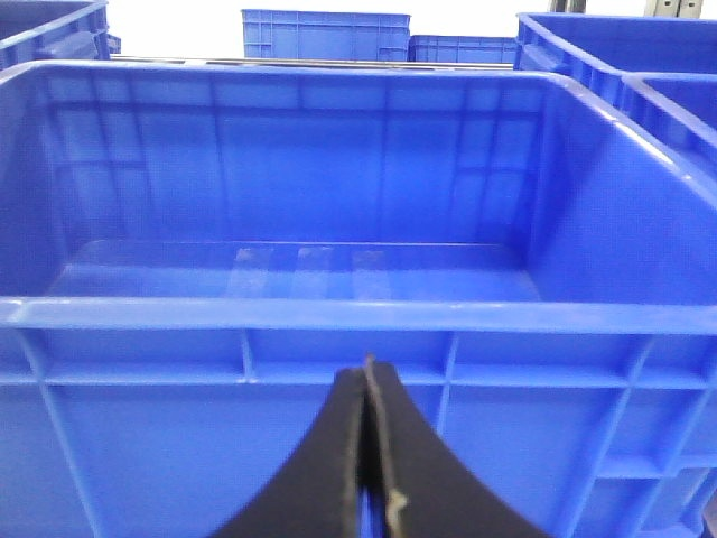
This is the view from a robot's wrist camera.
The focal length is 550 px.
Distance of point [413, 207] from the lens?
~50.2 cm
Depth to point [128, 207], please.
~49.2 cm
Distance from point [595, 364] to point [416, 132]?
~30.7 cm
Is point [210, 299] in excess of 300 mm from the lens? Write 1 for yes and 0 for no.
0
